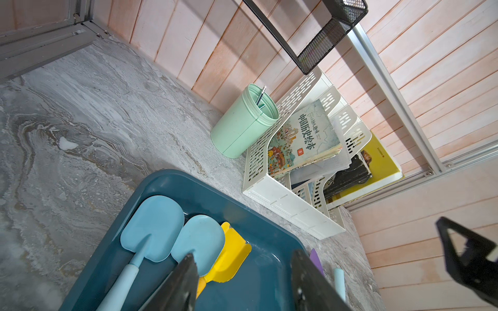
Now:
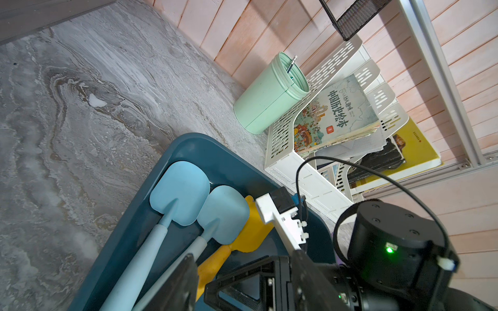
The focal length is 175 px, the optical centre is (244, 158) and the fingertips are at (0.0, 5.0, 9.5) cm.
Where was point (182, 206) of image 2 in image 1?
[155, 241]
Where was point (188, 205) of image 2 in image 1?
[161, 239]
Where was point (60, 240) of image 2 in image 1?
[21, 295]
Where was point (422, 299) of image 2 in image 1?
out of view
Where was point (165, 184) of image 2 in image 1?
[137, 221]
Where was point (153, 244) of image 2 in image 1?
[123, 285]
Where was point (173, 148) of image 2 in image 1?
[144, 185]
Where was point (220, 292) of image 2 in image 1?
out of view
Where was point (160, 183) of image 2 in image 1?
[132, 220]
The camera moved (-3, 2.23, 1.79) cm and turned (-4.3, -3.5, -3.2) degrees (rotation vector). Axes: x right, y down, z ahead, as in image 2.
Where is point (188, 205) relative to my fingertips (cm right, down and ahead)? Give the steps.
Same point in image 1: (161, 239)
Lens distortion: small
Without the rotation = (161, 239) rotated by (4.3, 3.5, 3.2) degrees = (172, 218)
Shift in x = 172 - 188 = -16 px
Pixels from centre = 172 - 244 = -72 px
Depth = (focal length · move right - pixels from centre · move ahead) / shift = (175 · (-3) - (-72) · 1.79) / (-16) = (-525 - (-128.88)) / (-16) = -396.12 / (-16) = 24.8 cm
Right of the camera ≈ -8.0 cm
Down from the camera ≈ 6.1 cm
From the fingertips = (right, down, depth) - fingertips = (-8.0, 6.1, 24.8) - (0.0, 5.0, 9.5) = (-8.0, 1.1, 15.3) cm
If I closed now, would that point be between the fingertips? no
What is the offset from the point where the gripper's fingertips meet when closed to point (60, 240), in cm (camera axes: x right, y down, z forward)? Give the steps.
Same point in image 1: (21, 295)
Lens distortion: small, but non-square pixels can throw off triangulation
Estimated depth ≈ 17.0 cm
Right of the camera ≈ -18.0 cm
Down from the camera ≈ 7.5 cm
From the fingertips = (right, down, depth) - fingertips = (-18.0, 7.5, 17.0) - (0.0, 5.0, 9.5) = (-18.0, 2.5, 7.5) cm
If I closed now, would that point be between the fingertips? no
